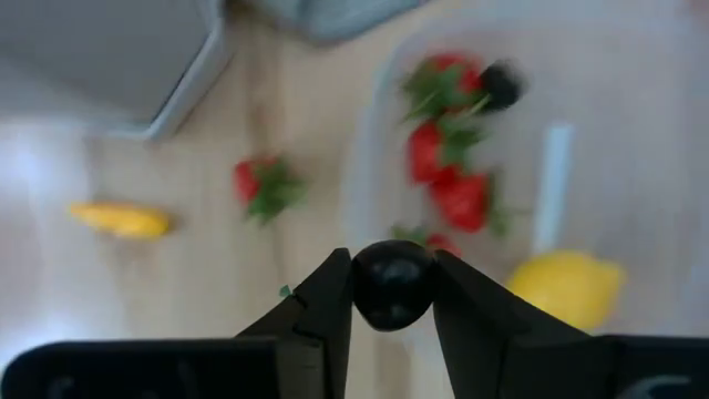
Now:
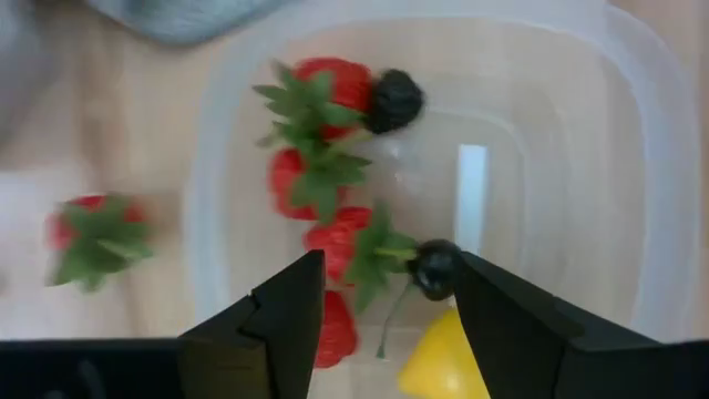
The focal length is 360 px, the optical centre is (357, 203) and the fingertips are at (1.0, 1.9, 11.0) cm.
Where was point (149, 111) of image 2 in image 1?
[301, 94]
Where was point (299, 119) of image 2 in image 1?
[433, 100]
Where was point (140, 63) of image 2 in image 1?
[296, 58]
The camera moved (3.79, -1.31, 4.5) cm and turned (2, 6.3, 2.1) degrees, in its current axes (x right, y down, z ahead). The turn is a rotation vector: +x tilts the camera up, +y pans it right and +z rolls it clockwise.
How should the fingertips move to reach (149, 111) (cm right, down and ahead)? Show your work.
In image 1: (301, 94)
Lens distortion: small
Corrected for the turn = (301, 94) rotated by (-2, -6.3, -2.1) degrees = (257, 108)
Disparity in x = 257 − 149 = 108 px
Pixels from centre = 257 − 357 = -100 px
Depth = (focal length × move right − pixels from centre × move ahead) / disparity = (360 × 3.79 − (-100) × 4.5) / 108 = (1364.4 − (-450)) / 108 = 1814.4 / 108 = 16.8 cm
Right of the camera ≈ -9.9 cm
Down from the camera ≈ -4.3 cm
From the fingertips = (right, down, depth) − fingertips = (-9.9, -4.3, 16.8) − (1.0, 1.9, 11.0) = (-10.9, -6.2, 5.8) cm
Between the fingers? no
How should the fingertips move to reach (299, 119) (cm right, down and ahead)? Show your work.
In image 1: (433, 100)
Lens distortion: small
Corrected for the turn = (433, 100) rotated by (-2, -6.3, -2.1) degrees = (388, 113)
Disparity in x = 388 − 299 = 89 px
Pixels from centre = 388 − 357 = 31 px
Depth = (focal length × move right − pixels from centre × move ahead) / disparity = (360 × 3.79 − 31 × 4.5) / 89 = (1364.4 − 139.5) / 89 = 1224.9 / 89 = 13.8 cm
Right of the camera = (x − centre x) × depth / focal length = (299 − 357) × 13.8 / 360 = -2.2 cm
Down from the camera = (y − centre y) × depth / focal length = (119 − 203) × 13.8 / 360 = -3.2 cm
From the fingertips = (right, down, depth) − fingertips = (-2.2, -3.2, 13.8) − (1.0, 1.9, 11.0) = (-3.2, -5.1, 2.8) cm
Between the fingers? no
